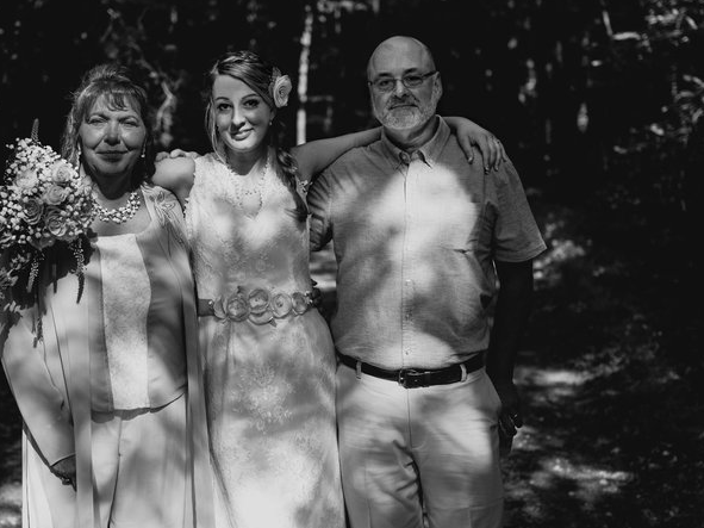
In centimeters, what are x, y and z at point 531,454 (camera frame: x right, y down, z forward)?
(145, 154, 723)

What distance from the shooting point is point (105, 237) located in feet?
11.1

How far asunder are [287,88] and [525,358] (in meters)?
7.02

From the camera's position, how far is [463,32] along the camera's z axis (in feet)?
93.7

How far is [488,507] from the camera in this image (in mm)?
3458

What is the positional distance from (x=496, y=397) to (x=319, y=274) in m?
12.0

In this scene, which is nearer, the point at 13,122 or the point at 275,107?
the point at 275,107

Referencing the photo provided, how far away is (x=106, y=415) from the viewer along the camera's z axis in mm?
3401

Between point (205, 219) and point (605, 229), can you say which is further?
point (605, 229)

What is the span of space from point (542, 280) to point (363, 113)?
18.7 meters

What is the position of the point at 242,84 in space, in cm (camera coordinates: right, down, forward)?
(-43, -71, 347)

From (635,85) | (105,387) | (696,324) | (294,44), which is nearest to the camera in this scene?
(105,387)

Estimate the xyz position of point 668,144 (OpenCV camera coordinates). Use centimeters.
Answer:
(383, -144, 1074)

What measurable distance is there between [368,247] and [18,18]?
8.84 m

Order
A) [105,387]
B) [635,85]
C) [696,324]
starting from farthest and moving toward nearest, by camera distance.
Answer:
[635,85], [696,324], [105,387]

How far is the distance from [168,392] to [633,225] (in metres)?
11.5

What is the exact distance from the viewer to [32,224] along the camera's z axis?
3207 mm

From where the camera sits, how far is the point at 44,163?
332 cm

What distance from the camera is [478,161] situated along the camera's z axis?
355 centimetres

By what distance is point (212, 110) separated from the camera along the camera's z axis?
141 inches

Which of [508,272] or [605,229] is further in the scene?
[605,229]

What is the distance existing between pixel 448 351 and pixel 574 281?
373 inches

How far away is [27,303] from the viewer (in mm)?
3374
